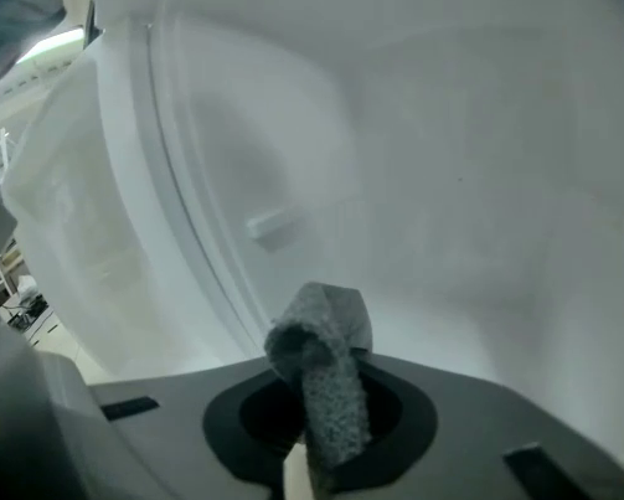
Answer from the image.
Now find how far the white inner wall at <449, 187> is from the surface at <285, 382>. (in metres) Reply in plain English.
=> The distance from the surface at <285, 382> to the white inner wall at <449, 187> is 0.173 metres.
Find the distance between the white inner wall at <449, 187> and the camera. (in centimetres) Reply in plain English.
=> Relative to the camera, the white inner wall at <449, 187> sits at a depth of 12.6 centimetres.
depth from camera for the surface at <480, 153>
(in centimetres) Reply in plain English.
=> The range from the camera to the surface at <480, 153> is 10.3 centimetres.
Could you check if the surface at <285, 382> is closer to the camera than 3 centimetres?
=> no
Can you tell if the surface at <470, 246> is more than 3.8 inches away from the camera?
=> yes
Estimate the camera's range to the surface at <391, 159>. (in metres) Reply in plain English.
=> The surface at <391, 159> sits 0.143 metres from the camera.
